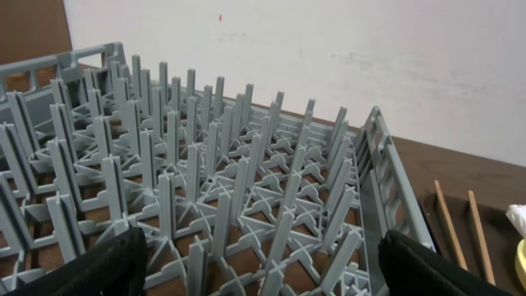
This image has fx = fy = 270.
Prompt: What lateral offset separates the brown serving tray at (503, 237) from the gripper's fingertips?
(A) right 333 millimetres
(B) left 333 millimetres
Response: A

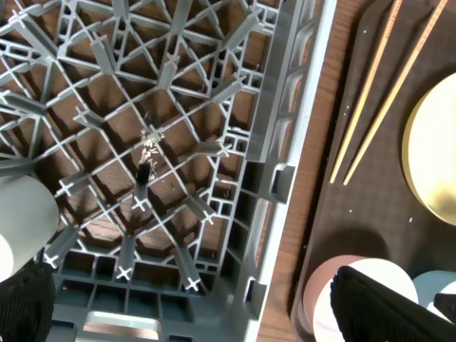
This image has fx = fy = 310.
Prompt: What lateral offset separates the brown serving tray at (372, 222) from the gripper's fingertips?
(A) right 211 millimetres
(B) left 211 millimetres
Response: A

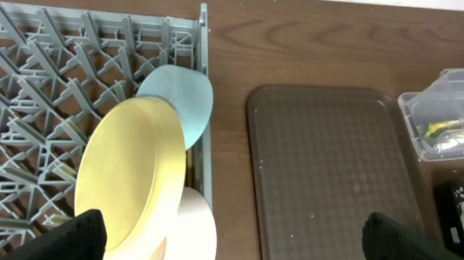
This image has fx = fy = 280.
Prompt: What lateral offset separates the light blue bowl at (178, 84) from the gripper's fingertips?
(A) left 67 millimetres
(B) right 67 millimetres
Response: A

